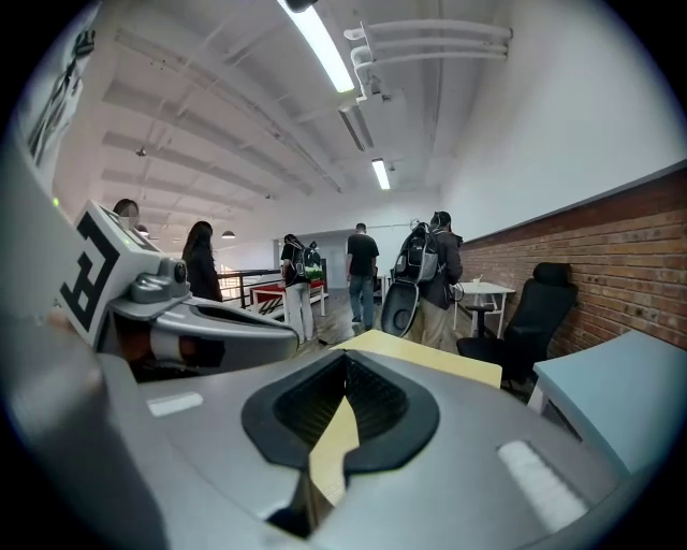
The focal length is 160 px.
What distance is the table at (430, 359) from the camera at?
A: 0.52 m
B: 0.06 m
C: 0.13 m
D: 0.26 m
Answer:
A: 0.52 m
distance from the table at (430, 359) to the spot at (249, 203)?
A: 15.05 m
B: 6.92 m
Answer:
B: 6.92 m
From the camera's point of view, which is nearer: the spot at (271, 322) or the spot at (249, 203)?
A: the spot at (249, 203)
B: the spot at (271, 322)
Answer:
B: the spot at (271, 322)
